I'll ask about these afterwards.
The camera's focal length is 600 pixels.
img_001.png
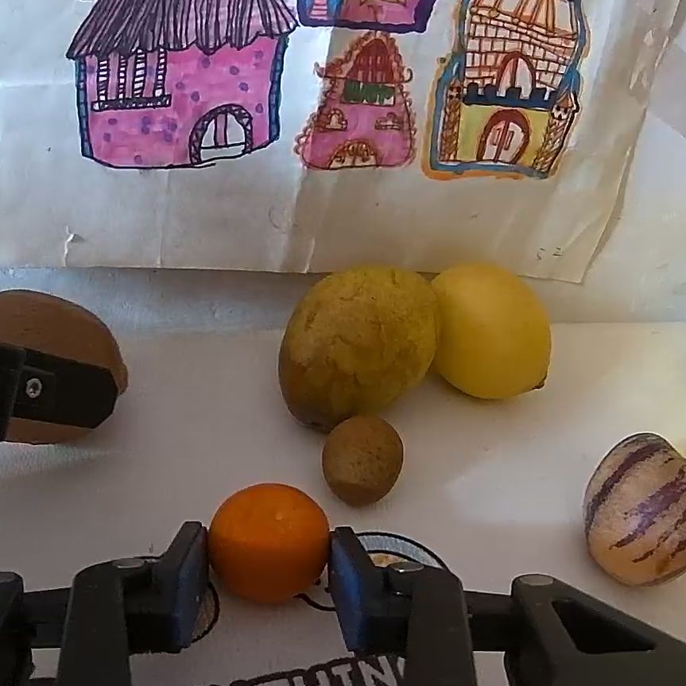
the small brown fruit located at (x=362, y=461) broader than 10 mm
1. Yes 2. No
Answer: 1.
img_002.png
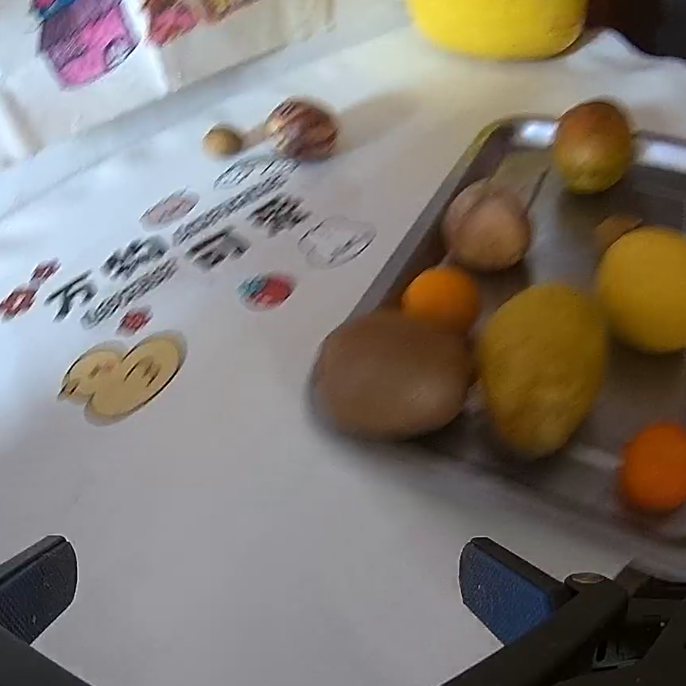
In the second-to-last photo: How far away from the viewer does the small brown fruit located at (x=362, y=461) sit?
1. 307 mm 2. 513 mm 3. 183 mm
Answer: 3.
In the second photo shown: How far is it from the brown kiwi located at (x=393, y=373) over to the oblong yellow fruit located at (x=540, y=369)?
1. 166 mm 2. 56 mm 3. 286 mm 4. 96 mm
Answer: 2.
